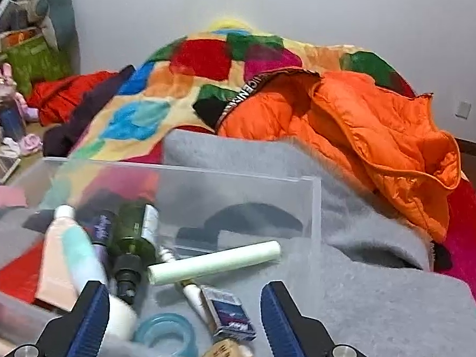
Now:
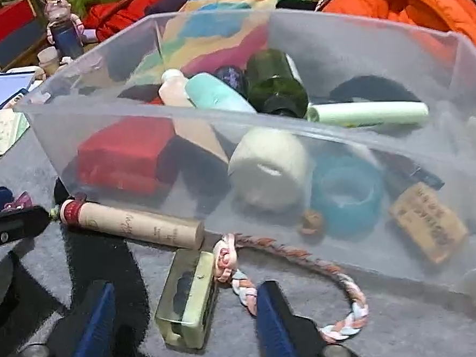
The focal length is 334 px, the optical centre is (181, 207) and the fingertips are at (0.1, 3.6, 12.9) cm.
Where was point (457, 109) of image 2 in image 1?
[305, 249]
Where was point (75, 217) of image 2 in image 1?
out of view
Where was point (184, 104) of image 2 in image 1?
[57, 255]
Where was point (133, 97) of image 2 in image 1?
[33, 227]
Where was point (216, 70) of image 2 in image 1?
[94, 213]
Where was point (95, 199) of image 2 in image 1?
out of view
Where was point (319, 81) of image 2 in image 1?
[196, 210]
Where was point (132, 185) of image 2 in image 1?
[15, 323]
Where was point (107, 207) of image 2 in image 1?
[0, 338]
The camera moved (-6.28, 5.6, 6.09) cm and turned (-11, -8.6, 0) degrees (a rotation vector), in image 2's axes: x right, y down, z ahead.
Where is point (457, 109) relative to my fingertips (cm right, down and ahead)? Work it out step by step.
Same point in image 1: (305, 249)
Lens distortion: too large to triangulate
Estimated depth ≈ 16.6 cm
Right of the camera ≈ 19.4 cm
Down from the camera ≈ -6.9 cm
From the fingertips = (right, down, depth) - fingertips = (19.4, -6.9, 16.6) - (0.1, 3.6, 12.9) = (19.3, -10.5, 3.7) cm
Is that point where the fingertips would close? no
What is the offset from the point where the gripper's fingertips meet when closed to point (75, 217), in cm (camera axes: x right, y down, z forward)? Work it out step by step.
Same point in image 1: out of view, so can't triangulate
Estimated depth ≈ 17.9 cm
Right of the camera ≈ -5.9 cm
Down from the camera ≈ 0.5 cm
From the fingertips = (right, down, depth) - fingertips = (-5.9, 0.5, 17.9) - (0.1, 3.6, 12.9) = (-6.0, -3.1, 5.0) cm
Is that point where the fingertips would close? no
